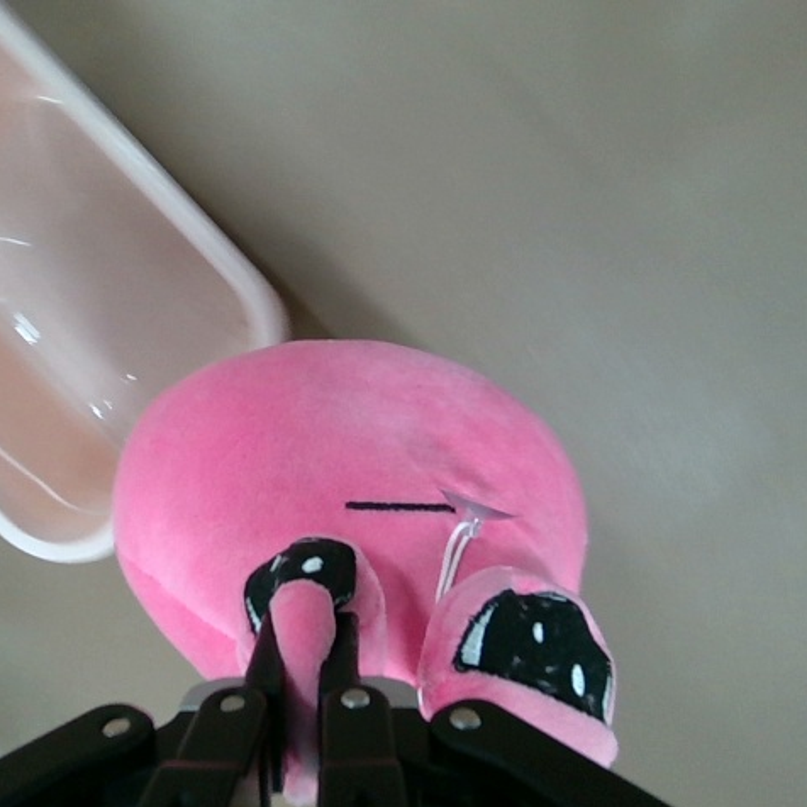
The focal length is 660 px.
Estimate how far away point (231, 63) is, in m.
0.482
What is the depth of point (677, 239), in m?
0.462
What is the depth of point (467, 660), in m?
0.163
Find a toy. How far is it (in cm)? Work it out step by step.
Location: (309, 478)
Opposite edges: (136, 593), (585, 536)
Size in pixels = √((585 − 136)² + (593 − 536)²) = 453 px
Physical size ≈ 15.4 cm
Depth = focal length × physical size ÷ size in pixels = 660 × 15.4 ÷ 453 = 22.4 cm
